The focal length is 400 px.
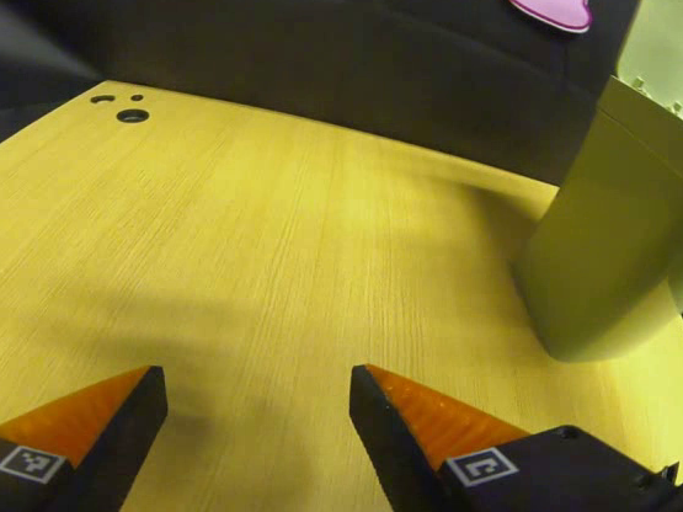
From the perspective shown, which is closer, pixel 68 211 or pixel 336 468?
pixel 336 468

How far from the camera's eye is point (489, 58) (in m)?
0.485

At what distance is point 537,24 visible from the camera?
0.424 meters

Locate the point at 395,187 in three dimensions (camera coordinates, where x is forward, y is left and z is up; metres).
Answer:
(0.565, -0.081, 0.110)

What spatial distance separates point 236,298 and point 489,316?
267 mm

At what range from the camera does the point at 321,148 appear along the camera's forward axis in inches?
23.76

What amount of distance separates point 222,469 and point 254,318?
5.93 inches

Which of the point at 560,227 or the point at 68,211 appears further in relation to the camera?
the point at 560,227

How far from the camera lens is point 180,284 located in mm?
330

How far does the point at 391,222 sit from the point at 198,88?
1.321 feet

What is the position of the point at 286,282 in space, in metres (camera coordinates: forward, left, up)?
(0.373, 0.052, -0.029)

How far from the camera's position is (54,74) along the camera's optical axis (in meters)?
0.500

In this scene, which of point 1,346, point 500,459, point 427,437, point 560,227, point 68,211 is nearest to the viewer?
point 500,459

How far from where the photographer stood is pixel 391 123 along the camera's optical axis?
604mm

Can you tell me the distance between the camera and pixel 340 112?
598mm

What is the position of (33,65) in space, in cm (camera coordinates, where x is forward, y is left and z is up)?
(46.5, 53.9, 37.8)

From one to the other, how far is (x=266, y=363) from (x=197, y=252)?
0.146m

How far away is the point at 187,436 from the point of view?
0.767 ft

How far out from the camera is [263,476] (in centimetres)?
22.9

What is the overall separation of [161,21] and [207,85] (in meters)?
0.146

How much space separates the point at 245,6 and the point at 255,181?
11.52 inches

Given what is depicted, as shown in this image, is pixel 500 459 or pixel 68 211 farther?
pixel 68 211

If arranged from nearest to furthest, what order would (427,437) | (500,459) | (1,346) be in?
(500,459), (427,437), (1,346)
